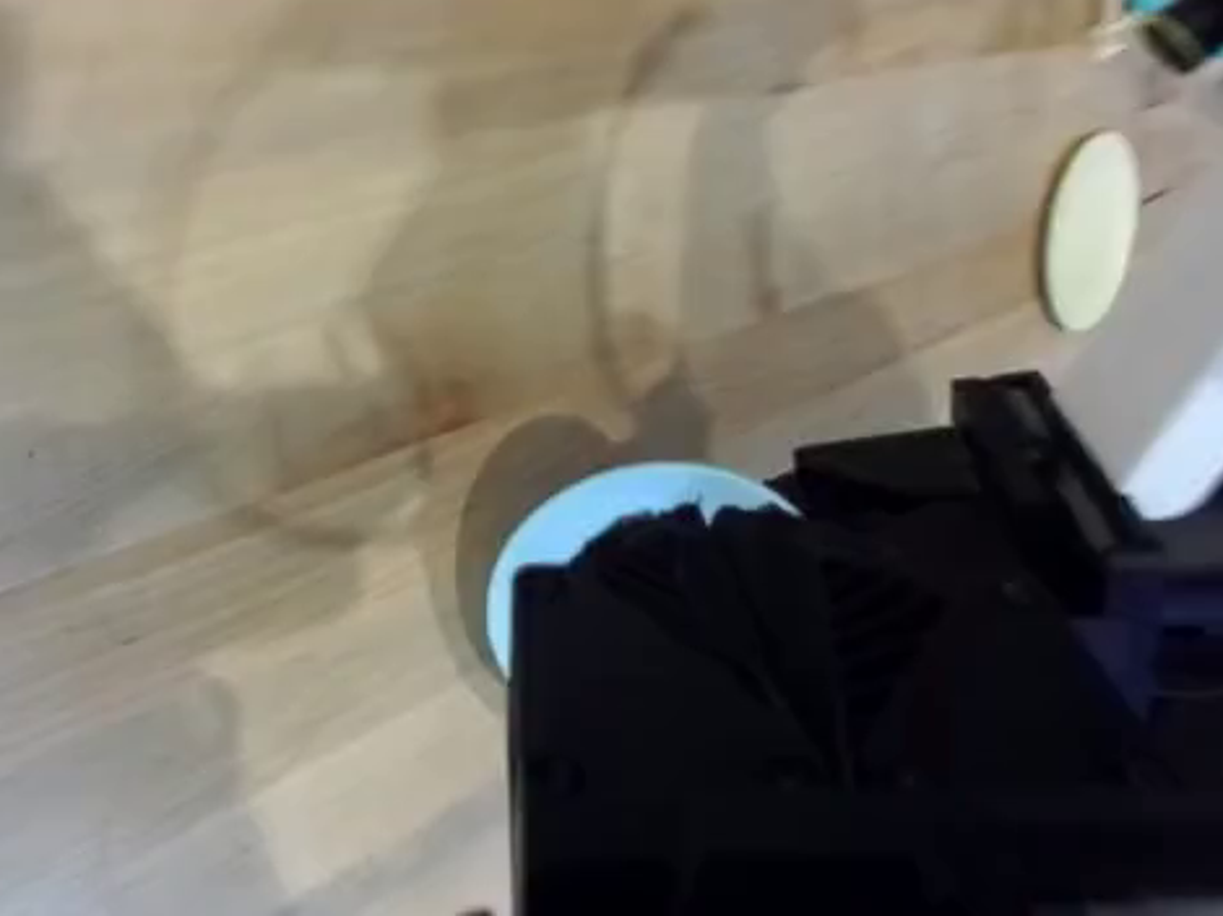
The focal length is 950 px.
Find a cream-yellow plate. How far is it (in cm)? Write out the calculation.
Location: (1094, 227)
Edges: (1076, 332), (1098, 130)
Size in the image = sqrt((1098 - 1076)^2 + (332 - 130)^2) = 203 px
Physical size: about 11.7 cm
Depth = focal length * physical size / size in the image = 950 * 11.7 / 203 = 54.8 cm
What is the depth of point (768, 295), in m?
0.404
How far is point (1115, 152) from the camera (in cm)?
56.4
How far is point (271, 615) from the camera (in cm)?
28.9
